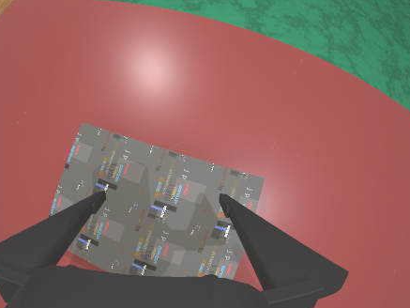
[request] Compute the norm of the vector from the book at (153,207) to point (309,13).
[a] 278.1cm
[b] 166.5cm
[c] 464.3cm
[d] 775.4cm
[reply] b
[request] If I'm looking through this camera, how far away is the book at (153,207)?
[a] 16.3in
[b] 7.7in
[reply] b
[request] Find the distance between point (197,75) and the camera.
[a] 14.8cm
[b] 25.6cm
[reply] b
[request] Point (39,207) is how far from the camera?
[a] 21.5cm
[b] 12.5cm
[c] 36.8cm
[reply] a
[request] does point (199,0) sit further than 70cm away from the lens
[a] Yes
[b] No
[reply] a
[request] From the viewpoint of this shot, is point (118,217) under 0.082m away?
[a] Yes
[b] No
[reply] b
